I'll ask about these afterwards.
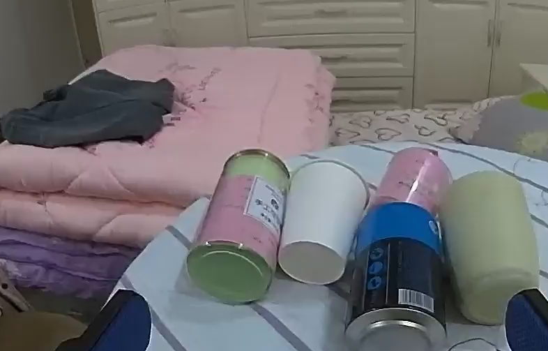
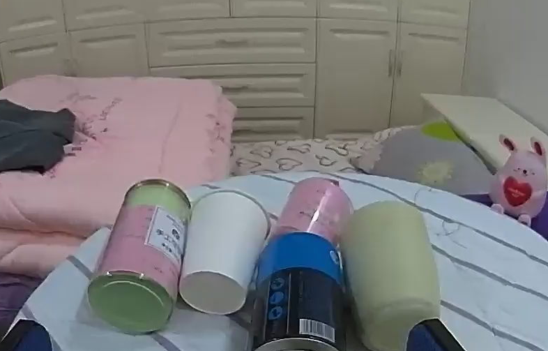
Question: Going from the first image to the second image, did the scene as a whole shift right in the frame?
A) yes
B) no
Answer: B

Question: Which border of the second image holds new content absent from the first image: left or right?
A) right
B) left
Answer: A

